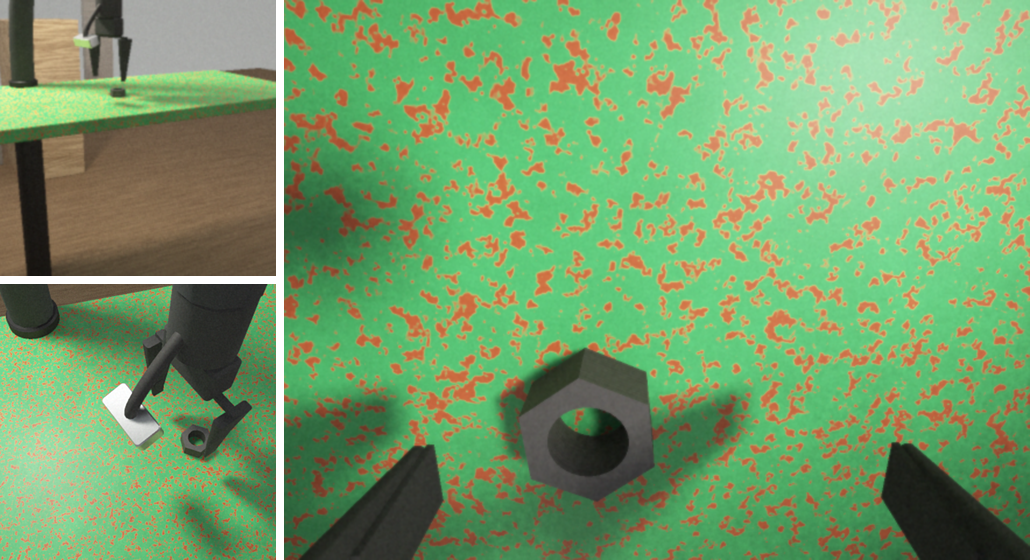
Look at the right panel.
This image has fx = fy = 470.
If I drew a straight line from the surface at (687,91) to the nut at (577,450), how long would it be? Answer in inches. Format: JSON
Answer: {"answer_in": 4.6}
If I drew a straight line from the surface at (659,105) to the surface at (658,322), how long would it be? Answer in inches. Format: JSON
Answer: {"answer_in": 2.6}
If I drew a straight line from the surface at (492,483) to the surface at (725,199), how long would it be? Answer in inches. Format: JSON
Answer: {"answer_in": 5.1}
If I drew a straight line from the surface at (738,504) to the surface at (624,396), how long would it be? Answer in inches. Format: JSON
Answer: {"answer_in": 3.0}
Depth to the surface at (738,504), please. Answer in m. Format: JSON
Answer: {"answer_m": 0.179}
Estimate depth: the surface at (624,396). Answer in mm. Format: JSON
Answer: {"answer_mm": 139}
